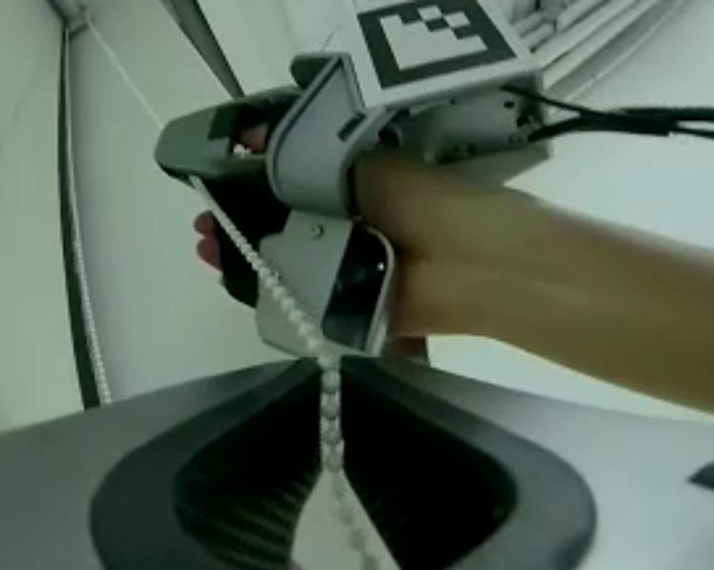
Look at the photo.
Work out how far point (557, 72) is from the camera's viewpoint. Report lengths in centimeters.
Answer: 186.2cm
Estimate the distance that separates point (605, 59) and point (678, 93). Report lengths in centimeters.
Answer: 55.1cm
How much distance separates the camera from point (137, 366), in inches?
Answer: 12.8in
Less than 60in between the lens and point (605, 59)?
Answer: No
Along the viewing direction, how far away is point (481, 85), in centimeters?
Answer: 12.2cm
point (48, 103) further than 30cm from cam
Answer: Yes
